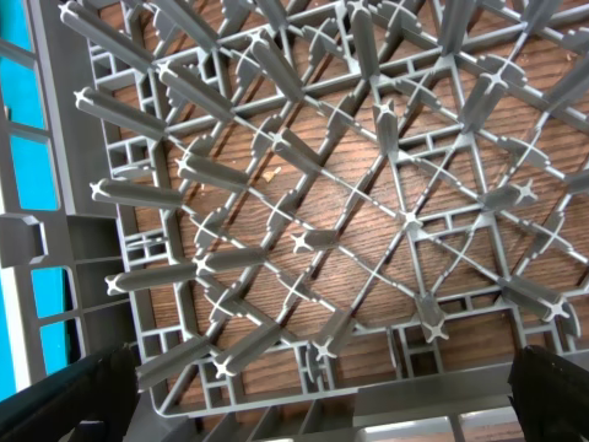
1. Estimate the camera's range to the surface at (319, 111). Round it.
Close to 28 cm.
2. Estimate the camera's range to the surface at (352, 54). Round it.
Close to 28 cm.
3. Estimate the camera's range to the surface at (568, 77). Round it.
Close to 20 cm.
4. Estimate the camera's range to the surface at (450, 402). Round it.
Close to 21 cm.
5. Estimate the camera's range to the surface at (388, 217). Round it.
Close to 27 cm.
6. Estimate the camera's range to the surface at (365, 90). Round it.
Close to 27 cm.
7. The surface at (192, 79) closer than 40 cm to the lens?
yes
